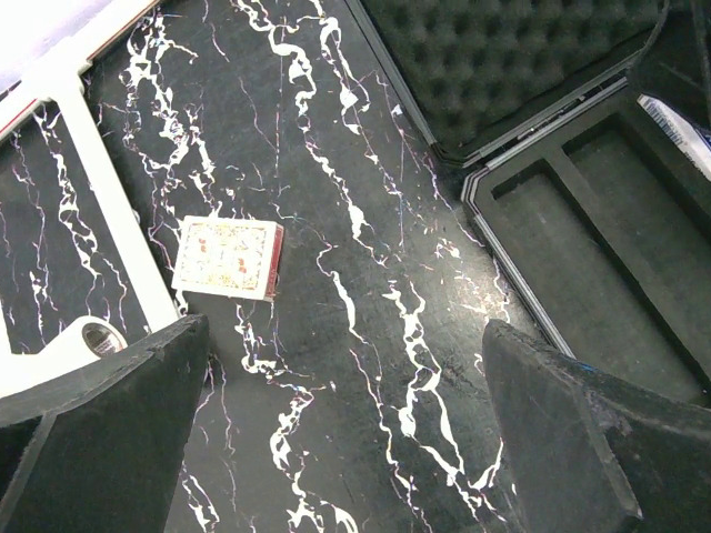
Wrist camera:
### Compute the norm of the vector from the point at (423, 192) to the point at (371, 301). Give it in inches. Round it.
About 4 in apart.

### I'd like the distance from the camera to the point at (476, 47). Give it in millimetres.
It's 306 mm away.

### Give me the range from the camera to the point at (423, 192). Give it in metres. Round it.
It's 0.38 m away.

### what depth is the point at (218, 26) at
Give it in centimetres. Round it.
It's roughly 47 cm from the lens.

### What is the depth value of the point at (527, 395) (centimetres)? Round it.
The point at (527, 395) sits about 11 cm away.

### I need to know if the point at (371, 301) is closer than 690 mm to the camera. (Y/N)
Y

